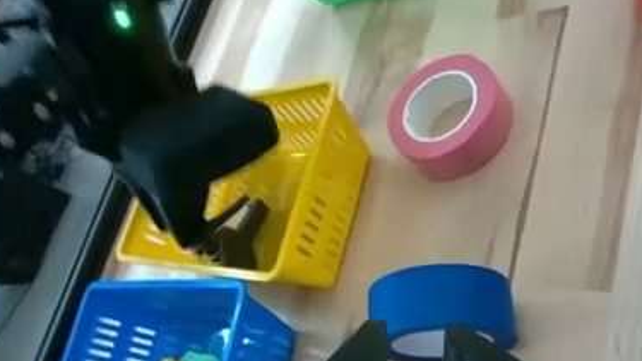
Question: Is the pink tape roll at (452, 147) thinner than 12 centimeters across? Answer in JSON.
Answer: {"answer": true}

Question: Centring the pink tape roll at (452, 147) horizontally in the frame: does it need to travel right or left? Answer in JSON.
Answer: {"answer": "left"}

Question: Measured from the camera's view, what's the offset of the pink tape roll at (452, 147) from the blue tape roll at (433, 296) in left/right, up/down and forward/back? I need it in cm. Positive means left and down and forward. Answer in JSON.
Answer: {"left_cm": -1.7, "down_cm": -6.7, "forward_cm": 6.2}

